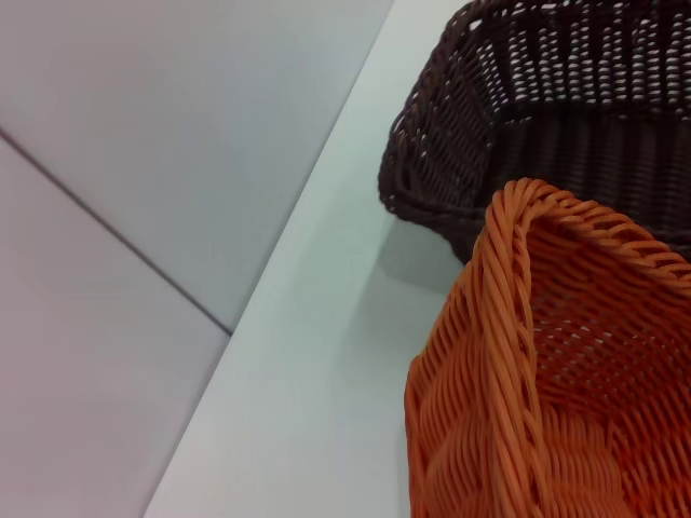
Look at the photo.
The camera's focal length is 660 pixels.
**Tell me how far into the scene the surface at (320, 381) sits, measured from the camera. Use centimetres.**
Close to 49.9 cm.

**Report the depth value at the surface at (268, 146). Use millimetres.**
Roughly 569 mm from the viewpoint.

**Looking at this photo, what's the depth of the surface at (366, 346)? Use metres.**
The depth is 0.503 m.

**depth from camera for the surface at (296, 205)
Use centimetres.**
Roughly 61.8 cm.

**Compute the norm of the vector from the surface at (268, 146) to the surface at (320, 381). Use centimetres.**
20.9 cm

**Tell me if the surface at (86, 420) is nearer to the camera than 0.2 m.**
No

